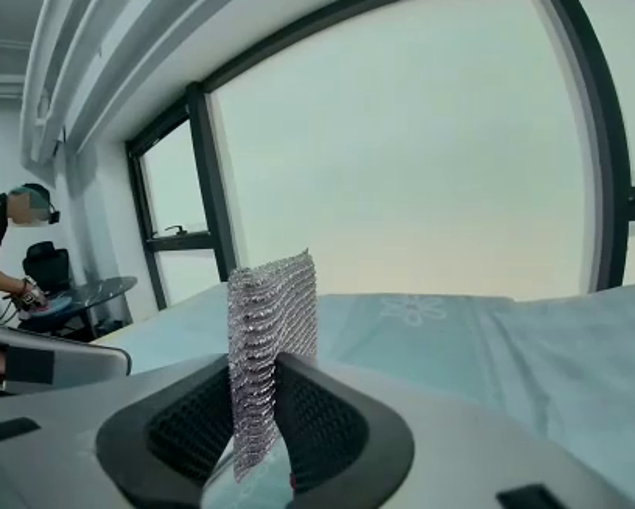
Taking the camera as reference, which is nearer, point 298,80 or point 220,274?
point 298,80

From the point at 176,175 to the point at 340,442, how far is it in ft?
5.483

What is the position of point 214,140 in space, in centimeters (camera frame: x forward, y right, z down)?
(111.4, -54.7, -63.2)

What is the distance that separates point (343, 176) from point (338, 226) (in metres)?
0.205

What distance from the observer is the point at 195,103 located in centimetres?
101.6

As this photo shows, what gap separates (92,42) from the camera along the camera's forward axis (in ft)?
1.700

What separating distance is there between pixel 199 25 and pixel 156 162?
3.621ft

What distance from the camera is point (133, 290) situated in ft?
4.932

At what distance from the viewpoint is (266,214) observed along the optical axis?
112.3 cm

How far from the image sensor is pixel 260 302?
8.6cm

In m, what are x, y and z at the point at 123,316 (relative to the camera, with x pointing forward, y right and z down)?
(1.581, -1.654, 0.592)

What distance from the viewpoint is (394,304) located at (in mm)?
586

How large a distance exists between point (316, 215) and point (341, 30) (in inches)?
31.26

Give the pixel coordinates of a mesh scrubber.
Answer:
(271, 326)

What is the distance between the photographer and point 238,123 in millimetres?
1049

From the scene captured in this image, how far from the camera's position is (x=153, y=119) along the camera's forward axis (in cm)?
121.9

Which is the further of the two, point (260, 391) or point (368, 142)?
point (368, 142)

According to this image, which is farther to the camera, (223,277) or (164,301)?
(164,301)
